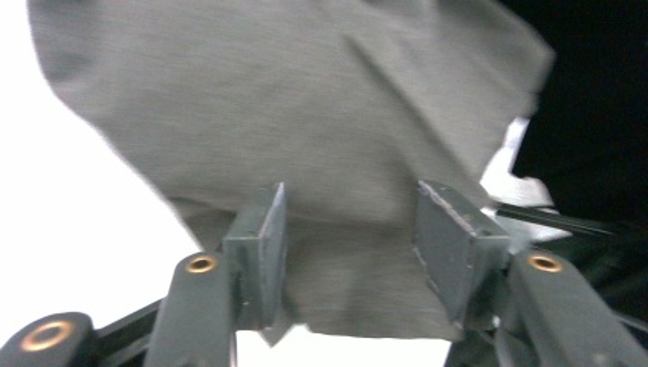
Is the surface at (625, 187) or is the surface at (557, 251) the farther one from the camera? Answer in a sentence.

That's the surface at (557, 251).

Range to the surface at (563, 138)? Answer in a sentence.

The depth is 1075 millimeters.

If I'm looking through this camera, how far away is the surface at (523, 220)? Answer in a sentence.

I'd say 1270 millimeters.

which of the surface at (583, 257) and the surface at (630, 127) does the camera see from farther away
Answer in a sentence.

The surface at (583, 257) is the more distant one.

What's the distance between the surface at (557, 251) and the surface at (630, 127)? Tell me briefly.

Straight line: 531 millimeters.

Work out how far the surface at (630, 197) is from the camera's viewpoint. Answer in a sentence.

The depth is 1064 millimeters.

